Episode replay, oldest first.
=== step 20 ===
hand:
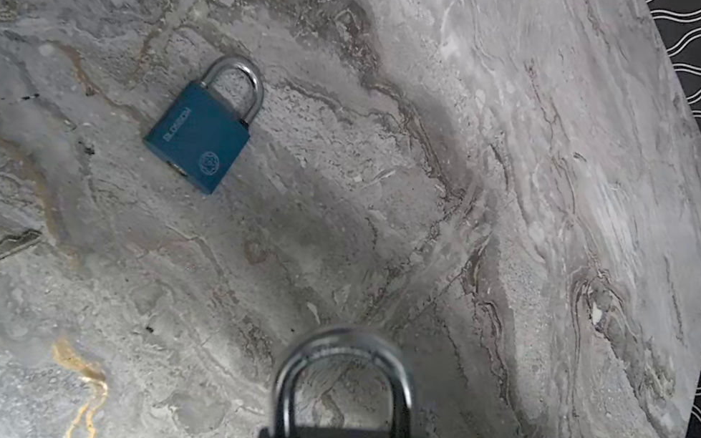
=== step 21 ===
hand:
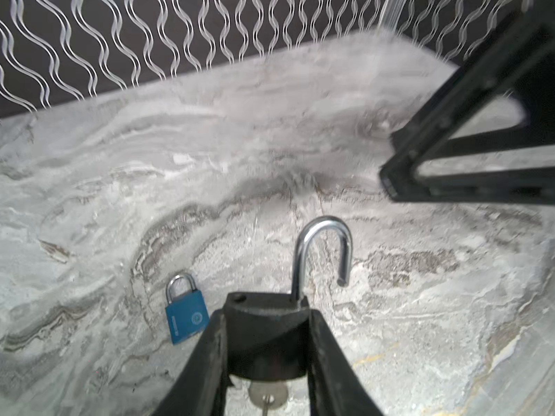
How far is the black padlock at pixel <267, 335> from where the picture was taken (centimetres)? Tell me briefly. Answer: That's 8.6 centimetres.
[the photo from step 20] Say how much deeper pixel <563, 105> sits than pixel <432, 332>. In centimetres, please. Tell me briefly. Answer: 9.1 centimetres behind.
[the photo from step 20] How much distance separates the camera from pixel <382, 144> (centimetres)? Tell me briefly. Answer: Roughly 30.3 centimetres.
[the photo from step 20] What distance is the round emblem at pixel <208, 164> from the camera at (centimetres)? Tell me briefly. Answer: Estimated at 22.2 centimetres.
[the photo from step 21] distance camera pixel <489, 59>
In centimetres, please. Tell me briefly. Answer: Roughly 7.0 centimetres.
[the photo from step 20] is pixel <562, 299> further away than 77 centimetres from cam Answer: no
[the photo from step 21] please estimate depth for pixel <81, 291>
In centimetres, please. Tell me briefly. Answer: Approximately 25.2 centimetres.
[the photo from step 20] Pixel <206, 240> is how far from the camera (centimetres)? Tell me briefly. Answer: About 23.7 centimetres from the camera.
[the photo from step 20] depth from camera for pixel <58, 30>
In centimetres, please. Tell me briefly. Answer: About 19.5 centimetres from the camera.
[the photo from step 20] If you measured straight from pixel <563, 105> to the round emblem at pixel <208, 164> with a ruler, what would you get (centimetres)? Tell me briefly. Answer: About 33.5 centimetres apart.
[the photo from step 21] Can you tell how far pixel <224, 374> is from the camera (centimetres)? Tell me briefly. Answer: Roughly 8.6 centimetres.
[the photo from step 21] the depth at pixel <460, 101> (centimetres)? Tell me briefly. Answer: Maybe 7.6 centimetres.
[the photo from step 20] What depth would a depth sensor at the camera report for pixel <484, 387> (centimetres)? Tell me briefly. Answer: The depth is 37.3 centimetres.
